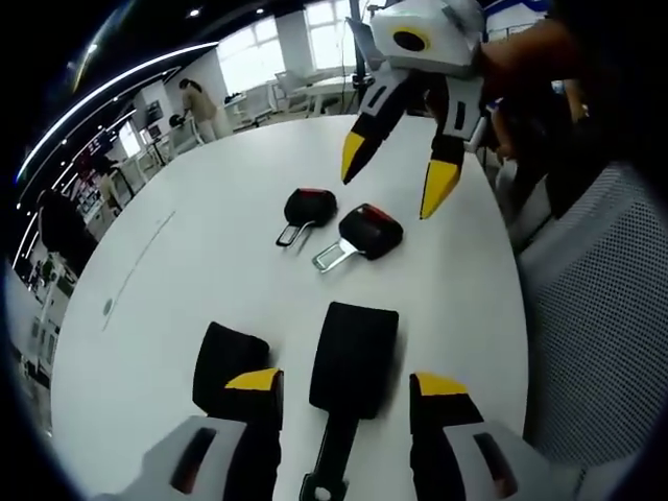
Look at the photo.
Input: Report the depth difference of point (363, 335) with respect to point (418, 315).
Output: -3.4 centimetres
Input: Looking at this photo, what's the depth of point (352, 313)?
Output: 15.1 centimetres
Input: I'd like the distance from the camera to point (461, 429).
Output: 5.1 centimetres
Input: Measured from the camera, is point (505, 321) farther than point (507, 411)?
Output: Yep
